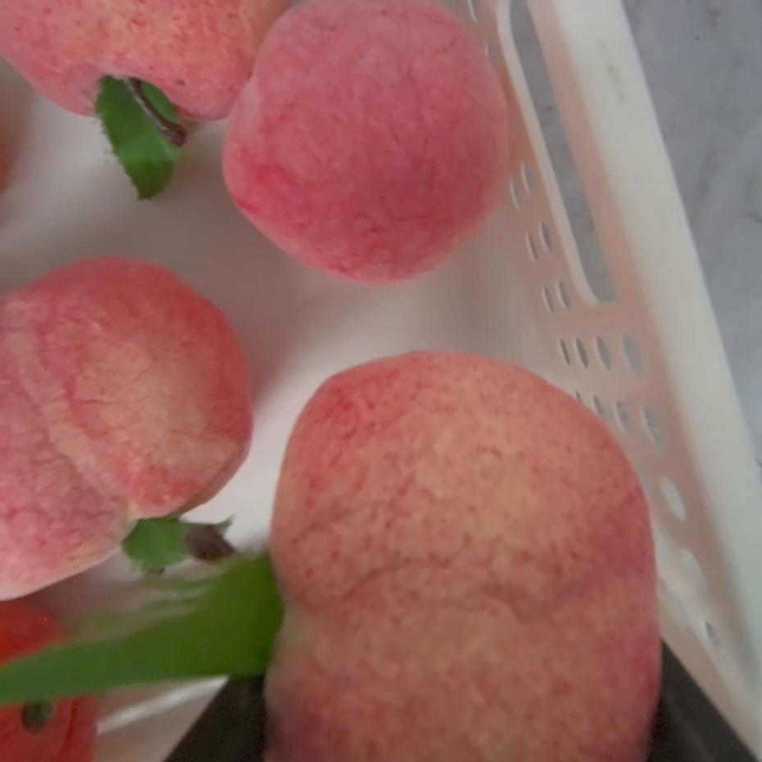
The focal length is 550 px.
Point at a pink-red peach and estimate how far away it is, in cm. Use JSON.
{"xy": [465, 576], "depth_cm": 6.5}
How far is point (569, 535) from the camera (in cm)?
6.9
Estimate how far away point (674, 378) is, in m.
0.102
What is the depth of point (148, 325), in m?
0.121
